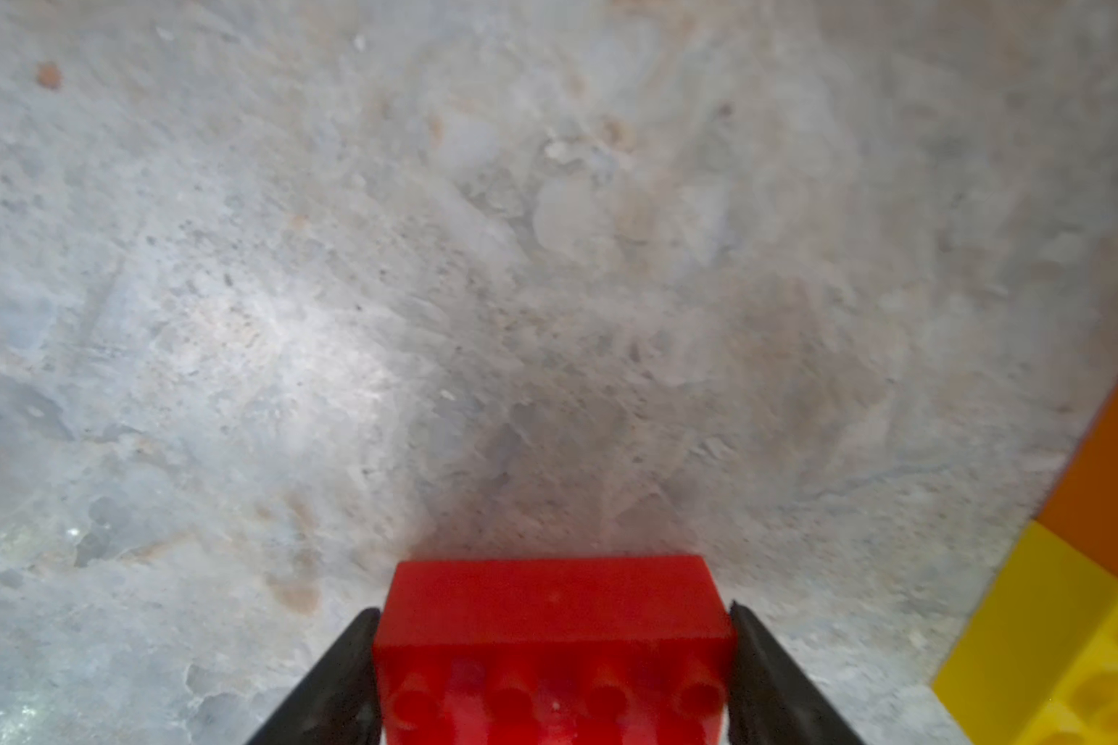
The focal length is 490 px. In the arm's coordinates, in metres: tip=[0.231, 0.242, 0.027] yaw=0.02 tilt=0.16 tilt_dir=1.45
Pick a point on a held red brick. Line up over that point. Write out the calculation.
Held red brick: at (549, 651)
Where the gripper would land: (551, 625)
Gap right in the image ≈ -0.001 m
Gap up in the image ≈ 0.007 m (measured in the arm's xy plane; from this camera angle, the point appears below the landing spot)
Image right, in the arm's axes = (cos(yaw), sin(yaw)) = (cos(0.02), sin(0.02)) = (1.000, 0.020)
Image up, in the arm's axes = (-sin(yaw), cos(yaw)) = (-0.020, 1.000)
Move = gap right × image right + gap up × image up = -0.001 × (1.000, 0.020) + 0.007 × (-0.020, 1.000) = (-0.001, 0.007) m
New position = tip + move = (0.231, 0.242) + (-0.001, 0.007) = (0.230, 0.249) m
Length of the move = √((-0.001)² + 0.007²) = 0.007 m
Lined up to begin with (within 0.02 m)? 0.007 < 0.02, so yes
